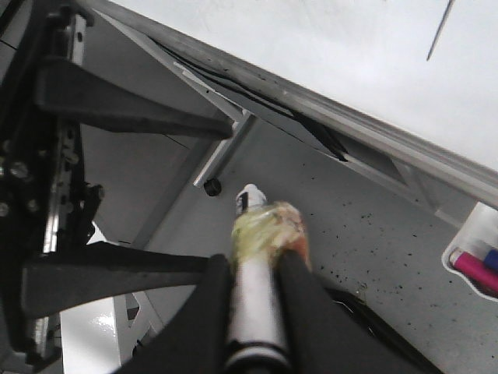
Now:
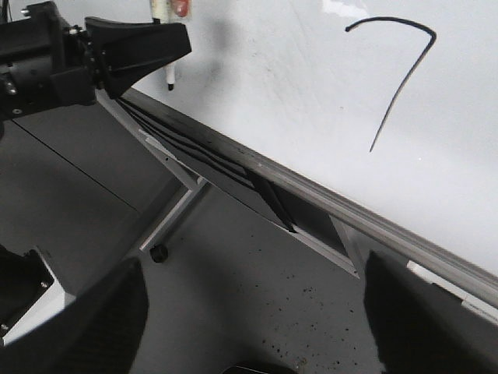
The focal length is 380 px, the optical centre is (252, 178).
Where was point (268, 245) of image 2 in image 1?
[322, 173]
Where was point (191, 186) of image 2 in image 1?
[237, 118]
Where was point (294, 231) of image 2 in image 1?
[345, 159]
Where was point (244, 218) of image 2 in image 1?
[295, 146]
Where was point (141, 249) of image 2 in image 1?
[194, 184]
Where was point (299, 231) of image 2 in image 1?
[351, 159]
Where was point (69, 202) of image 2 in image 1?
[119, 145]
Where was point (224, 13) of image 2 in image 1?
out of view
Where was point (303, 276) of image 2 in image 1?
[360, 202]
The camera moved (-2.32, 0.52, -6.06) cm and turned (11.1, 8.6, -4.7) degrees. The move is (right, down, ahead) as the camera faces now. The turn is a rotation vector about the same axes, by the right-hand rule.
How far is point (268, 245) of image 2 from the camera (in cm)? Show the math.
Same point in image 1: (322, 173)
Lens distortion: small
With the camera's turn undone = (322, 173) rotated by (-11.1, -8.6, 4.7) degrees = (262, 250)
Parallax in x = 262 - 268 = -6 px, too small to triangulate
Depth ~ 126.1 cm
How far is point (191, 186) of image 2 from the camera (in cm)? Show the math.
Same point in image 1: (237, 118)
Lens distortion: small
With the camera's turn undone = (237, 118) rotated by (-11.1, -8.6, 4.7) degrees = (182, 188)
Parallax in x = 182 - 191 = -9 px, too small to triangulate
Depth ~ 141.6 cm
